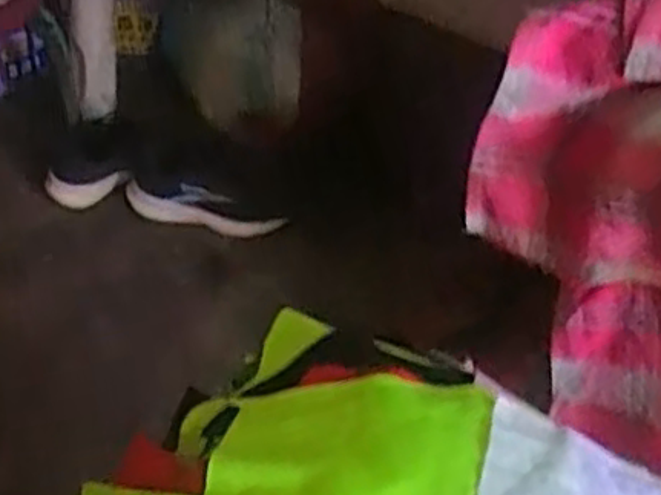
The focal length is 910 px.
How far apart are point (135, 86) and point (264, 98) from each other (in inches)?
7.49

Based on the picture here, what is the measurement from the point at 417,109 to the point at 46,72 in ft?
1.81

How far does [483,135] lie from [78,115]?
656mm

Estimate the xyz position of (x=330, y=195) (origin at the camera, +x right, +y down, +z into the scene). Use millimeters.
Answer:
(-5, -70, 1252)

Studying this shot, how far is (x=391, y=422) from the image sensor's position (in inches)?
20.37

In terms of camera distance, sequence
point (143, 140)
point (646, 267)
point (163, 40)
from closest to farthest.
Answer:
point (646, 267), point (143, 140), point (163, 40)

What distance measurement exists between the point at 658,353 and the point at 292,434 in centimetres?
48.9

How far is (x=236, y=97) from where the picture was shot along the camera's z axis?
4.263 feet

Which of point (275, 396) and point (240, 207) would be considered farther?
point (240, 207)

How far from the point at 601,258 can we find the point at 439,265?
0.41 m

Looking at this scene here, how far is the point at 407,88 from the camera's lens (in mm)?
1163

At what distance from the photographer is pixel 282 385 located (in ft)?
1.82

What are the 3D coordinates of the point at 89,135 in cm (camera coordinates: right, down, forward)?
(-32.5, -15.1, 119.4)

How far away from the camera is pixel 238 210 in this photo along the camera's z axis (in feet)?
4.15

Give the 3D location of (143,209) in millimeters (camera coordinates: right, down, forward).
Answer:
(-261, -53, 1239)

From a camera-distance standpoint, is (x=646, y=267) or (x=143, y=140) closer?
(x=646, y=267)

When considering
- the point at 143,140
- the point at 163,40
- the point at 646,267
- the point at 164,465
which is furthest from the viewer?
the point at 163,40

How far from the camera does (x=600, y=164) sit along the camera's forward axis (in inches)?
31.72

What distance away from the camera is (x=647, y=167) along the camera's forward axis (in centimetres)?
78.4

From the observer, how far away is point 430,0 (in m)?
1.21

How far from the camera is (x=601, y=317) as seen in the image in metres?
0.89

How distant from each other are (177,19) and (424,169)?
1.406ft
